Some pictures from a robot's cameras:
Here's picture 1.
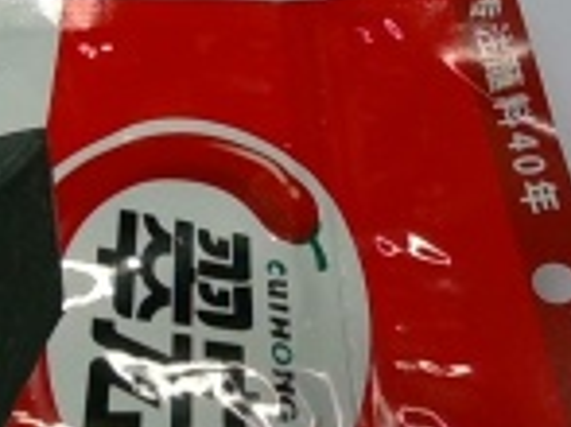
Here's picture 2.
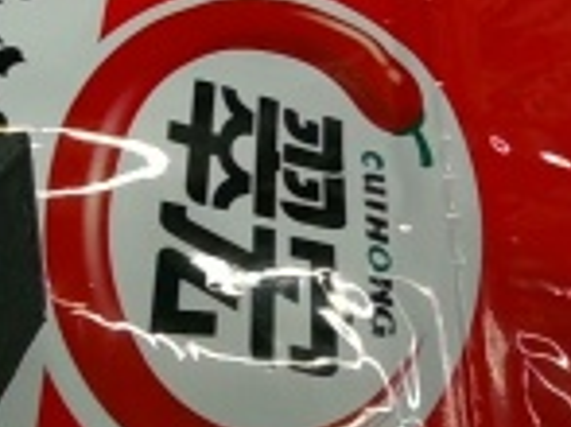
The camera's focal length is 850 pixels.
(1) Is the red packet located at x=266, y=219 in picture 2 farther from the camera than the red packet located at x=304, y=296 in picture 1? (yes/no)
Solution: No.
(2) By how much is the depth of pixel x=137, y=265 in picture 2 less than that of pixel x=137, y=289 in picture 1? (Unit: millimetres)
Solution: 31 mm.
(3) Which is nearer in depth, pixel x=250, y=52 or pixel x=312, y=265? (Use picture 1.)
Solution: Pixel x=312, y=265.
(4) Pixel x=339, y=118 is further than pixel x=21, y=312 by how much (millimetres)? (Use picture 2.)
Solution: About 47 mm.
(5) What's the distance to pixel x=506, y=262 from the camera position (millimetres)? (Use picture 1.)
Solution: About 154 mm.
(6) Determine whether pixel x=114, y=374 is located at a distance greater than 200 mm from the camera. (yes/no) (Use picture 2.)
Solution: No.
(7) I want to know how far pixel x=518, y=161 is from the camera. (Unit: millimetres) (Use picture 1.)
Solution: About 165 mm.
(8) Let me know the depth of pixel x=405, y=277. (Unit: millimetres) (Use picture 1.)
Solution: About 154 mm.
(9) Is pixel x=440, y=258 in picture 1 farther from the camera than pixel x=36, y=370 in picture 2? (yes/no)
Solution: Yes.
